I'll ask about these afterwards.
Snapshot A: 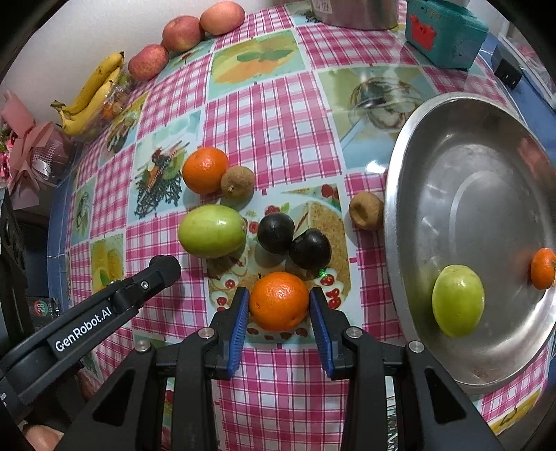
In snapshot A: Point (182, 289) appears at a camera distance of 17.9 cm.
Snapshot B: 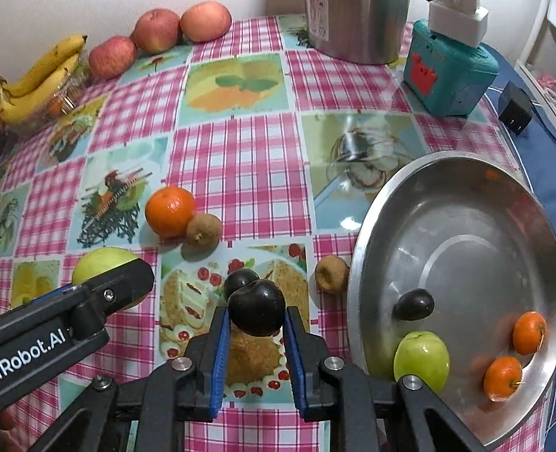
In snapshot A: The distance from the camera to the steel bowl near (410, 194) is 11.8 cm.
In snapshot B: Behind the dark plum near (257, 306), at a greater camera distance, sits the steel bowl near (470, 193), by 7.5 cm.
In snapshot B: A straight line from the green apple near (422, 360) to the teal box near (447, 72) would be 23.4 cm long.
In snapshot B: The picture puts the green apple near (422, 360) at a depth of 12.3 cm.
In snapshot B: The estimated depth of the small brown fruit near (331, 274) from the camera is 15.7 cm.
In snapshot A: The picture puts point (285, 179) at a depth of 16.0 cm.
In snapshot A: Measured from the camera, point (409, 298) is 10.1 cm away.
